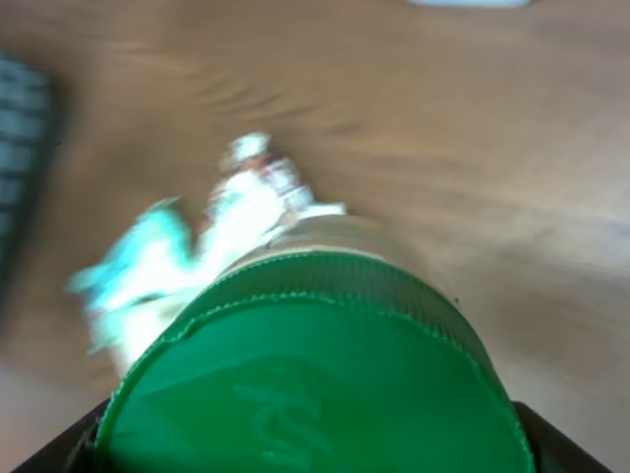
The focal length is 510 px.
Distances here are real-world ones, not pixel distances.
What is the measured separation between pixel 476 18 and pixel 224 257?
0.759 ft

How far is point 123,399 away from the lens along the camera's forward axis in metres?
0.073

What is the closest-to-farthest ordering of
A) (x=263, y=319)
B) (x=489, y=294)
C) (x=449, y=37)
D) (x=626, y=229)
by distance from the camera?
(x=263, y=319), (x=626, y=229), (x=489, y=294), (x=449, y=37)

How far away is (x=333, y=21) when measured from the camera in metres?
0.375

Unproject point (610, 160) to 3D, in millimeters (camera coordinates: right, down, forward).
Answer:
(152, -39, 258)

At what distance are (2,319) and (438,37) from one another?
1.856 feet

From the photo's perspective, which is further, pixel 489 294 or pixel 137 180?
pixel 137 180

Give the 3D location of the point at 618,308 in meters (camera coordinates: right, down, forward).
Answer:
(0.150, 0.035, 0.247)

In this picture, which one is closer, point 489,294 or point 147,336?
point 489,294

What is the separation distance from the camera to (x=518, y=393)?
268 millimetres

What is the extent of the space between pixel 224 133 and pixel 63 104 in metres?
0.259

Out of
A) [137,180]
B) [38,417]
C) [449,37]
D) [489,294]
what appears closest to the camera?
[489,294]

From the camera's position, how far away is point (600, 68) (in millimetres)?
266

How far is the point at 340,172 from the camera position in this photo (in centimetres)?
35.2

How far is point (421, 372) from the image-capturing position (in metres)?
0.068

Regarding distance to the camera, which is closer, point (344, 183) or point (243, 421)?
point (243, 421)

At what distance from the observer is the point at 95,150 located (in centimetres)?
53.2

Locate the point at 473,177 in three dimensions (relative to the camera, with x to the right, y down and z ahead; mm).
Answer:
(93, -35, 298)

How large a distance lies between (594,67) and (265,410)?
0.277 m

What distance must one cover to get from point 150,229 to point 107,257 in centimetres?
9.4

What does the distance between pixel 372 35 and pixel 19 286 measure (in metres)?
0.482

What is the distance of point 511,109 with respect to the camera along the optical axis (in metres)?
0.291

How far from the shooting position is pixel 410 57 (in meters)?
0.333
